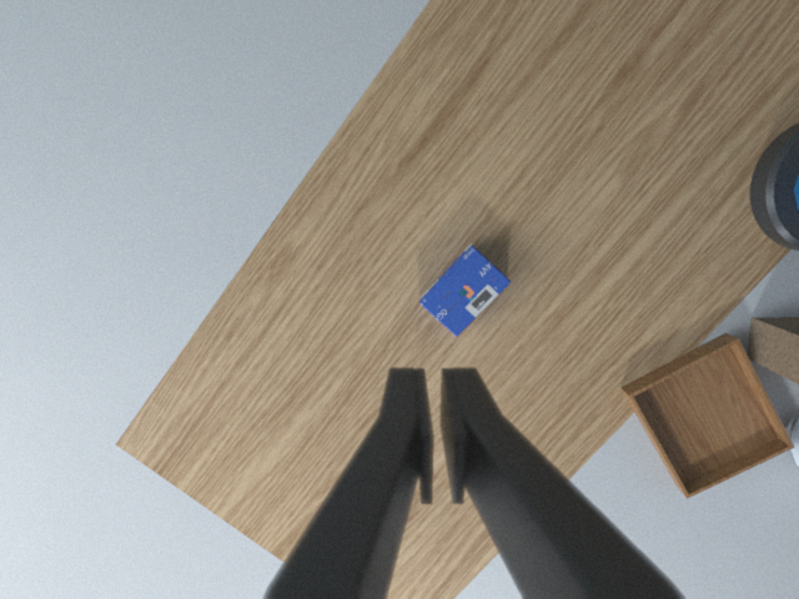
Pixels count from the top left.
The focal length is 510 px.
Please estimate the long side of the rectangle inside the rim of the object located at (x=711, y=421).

8.9 centimeters

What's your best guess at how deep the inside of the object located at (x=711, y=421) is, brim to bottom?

1.3 centimeters

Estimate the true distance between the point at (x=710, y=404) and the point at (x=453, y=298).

20.8 centimeters

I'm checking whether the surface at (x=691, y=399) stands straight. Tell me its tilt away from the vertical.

90 degrees

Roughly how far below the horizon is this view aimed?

78 degrees

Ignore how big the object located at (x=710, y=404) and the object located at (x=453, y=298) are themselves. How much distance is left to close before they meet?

12.0 centimeters

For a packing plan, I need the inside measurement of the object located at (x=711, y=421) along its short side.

7.8 centimeters

